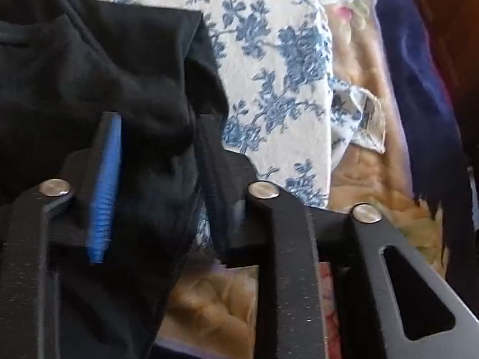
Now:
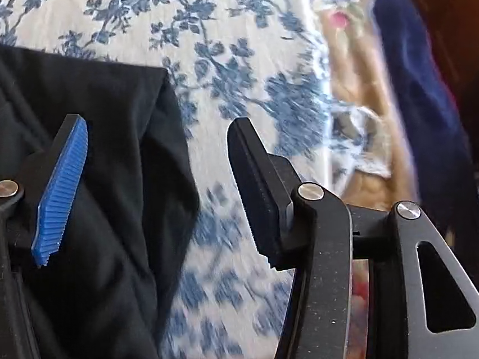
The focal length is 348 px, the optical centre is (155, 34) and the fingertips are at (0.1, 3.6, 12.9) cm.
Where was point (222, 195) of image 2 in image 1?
[244, 109]
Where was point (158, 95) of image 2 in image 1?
[196, 31]
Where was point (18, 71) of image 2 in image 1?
[80, 12]
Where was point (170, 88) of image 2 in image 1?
[204, 28]
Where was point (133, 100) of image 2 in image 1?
[179, 31]
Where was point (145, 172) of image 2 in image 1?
[187, 84]
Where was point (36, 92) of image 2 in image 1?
[97, 27]
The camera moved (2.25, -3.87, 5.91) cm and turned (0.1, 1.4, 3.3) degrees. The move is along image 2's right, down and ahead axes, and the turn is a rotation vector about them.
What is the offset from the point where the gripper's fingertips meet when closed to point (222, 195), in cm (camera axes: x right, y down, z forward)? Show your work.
In image 1: (244, 109)
Lens distortion: too large to triangulate
Depth ~ 17.1 cm
Right of the camera ~ 3.6 cm
Down from the camera ~ 8.8 cm
From the fingertips = (right, down, depth) - fingertips = (3.6, 8.8, 17.1) - (0.1, 3.6, 12.9) = (3.5, 5.2, 4.2) cm
Is that point where the fingertips would close? no
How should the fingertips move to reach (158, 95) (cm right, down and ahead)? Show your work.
In image 1: (196, 31)
Lens distortion: small
Corrected for the turn = (196, 31) rotated by (-0.1, -1.4, -3.3) degrees = (187, 30)
Disparity in y = 30 - 95 = -65 px
Pixels from centre = 30 - 34 = -4 px
Depth = (focal length * move down - pixels from centre * move ahead) / disparity = (348 * (-3.87) - (-4) * 5.91) / (-65) = (-1346.76 - (-23.64)) / (-65) = -1323.12 / (-65) = 20.4 cm
Right of the camera = (x - centre x) * depth / focal length = (158 - 155) * 20.4 / 348 = 0.2 cm
Down from the camera = (y - centre y) * depth / focal length = (95 - 34) * 20.4 / 348 = 3.6 cm
From the fingertips = (right, down, depth) - fingertips = (0.2, 3.6, 20.4) - (0.1, 3.6, 12.9) = (0.1, 0.0, 7.5) cm
Is that point where the fingertips would close? no
